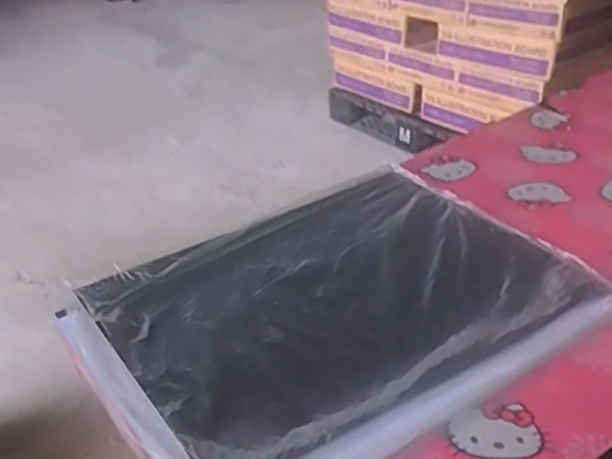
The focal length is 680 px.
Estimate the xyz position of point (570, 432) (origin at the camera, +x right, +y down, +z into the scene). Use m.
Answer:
(0.244, 0.188, 0.624)

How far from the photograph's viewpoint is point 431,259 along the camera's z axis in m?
0.873

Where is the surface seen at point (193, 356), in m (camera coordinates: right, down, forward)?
(-0.123, 0.139, 0.728)

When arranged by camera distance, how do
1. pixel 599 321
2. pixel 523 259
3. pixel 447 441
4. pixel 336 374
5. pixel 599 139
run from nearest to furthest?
pixel 447 441 < pixel 336 374 < pixel 599 321 < pixel 523 259 < pixel 599 139

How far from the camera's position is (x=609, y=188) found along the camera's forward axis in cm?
103.2

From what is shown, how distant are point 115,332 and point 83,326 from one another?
55 millimetres

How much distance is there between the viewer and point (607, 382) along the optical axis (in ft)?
2.222

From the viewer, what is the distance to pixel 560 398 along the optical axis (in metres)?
0.661

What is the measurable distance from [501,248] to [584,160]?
0.327 meters

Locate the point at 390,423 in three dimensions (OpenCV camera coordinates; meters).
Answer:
(0.079, 0.183, 0.627)

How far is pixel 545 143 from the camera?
1.168 m

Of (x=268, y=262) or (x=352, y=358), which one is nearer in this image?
(x=352, y=358)

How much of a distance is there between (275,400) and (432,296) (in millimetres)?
252

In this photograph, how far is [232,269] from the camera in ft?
2.854

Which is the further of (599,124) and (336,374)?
(599,124)

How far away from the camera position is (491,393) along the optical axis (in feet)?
2.176

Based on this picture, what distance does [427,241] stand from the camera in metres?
0.910

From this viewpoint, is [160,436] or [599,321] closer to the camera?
[160,436]

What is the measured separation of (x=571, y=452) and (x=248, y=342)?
340 millimetres

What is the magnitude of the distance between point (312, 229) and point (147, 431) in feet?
1.323

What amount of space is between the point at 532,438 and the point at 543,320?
0.531ft

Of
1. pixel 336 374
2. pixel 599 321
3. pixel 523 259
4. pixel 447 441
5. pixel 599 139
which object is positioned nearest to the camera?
pixel 447 441

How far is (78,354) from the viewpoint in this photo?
0.745 meters
